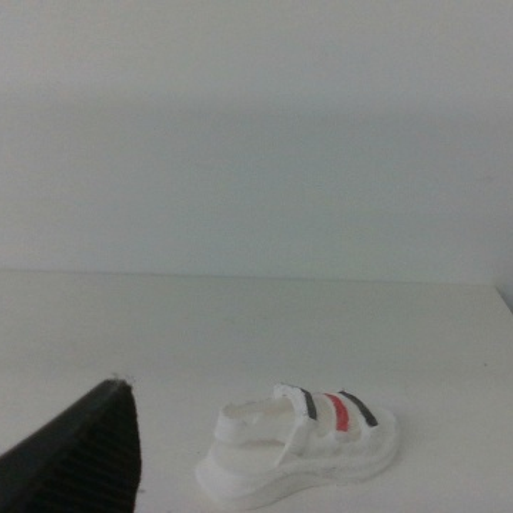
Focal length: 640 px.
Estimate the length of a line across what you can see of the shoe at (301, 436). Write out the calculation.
True size ~ 13.8 cm
Edges: (198, 464), (392, 413)
Size in the image = sqrt((392 - 198)**2 + (464 - 413)**2) = 201 px
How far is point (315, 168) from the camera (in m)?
0.618
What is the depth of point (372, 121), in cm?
60.1
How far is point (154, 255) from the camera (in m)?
0.653
